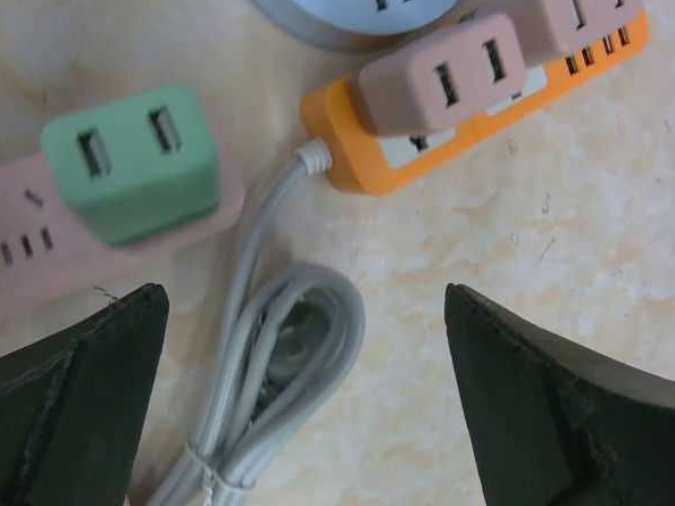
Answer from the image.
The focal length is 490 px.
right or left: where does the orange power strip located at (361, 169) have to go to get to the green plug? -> left
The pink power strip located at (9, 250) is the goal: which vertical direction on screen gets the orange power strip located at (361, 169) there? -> down
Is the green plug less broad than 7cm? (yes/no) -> yes
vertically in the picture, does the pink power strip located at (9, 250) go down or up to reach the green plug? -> up
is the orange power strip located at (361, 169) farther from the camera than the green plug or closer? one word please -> farther
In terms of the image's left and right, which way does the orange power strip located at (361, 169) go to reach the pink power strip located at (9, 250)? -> left
